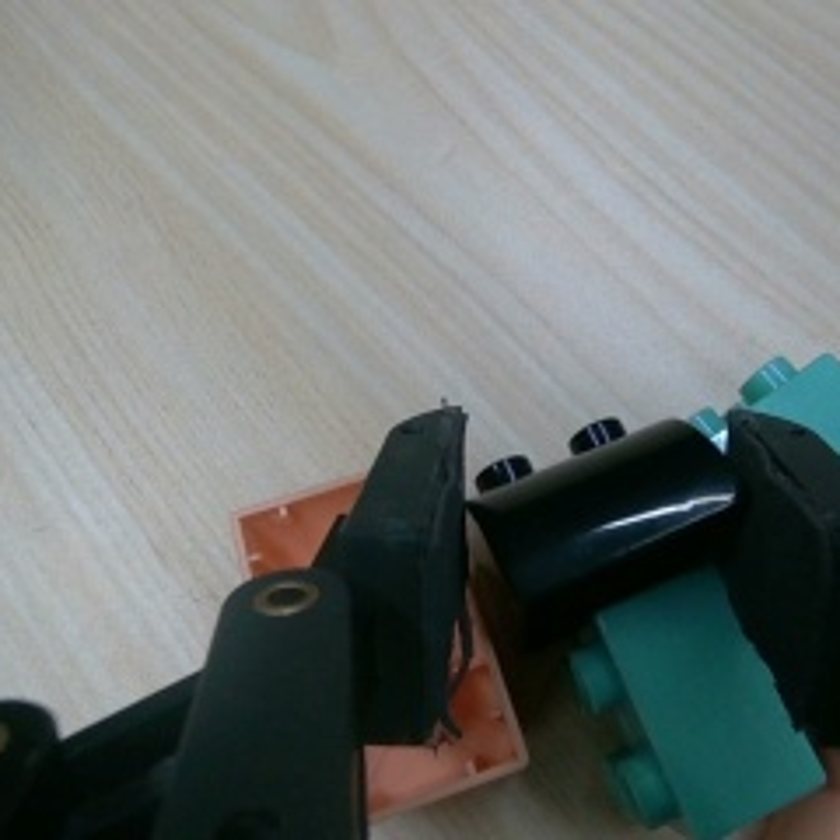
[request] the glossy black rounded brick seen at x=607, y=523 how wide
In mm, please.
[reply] Looks like 16 millimetres.
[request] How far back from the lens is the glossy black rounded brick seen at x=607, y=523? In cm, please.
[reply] Roughly 8.2 centimetres from the viewpoint.
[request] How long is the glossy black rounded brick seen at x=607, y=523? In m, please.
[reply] I'd guess 0.027 metres.
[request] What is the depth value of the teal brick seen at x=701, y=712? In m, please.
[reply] 0.096 metres.
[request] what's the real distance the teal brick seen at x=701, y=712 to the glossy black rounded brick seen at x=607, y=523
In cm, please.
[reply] Just about 3.2 centimetres.
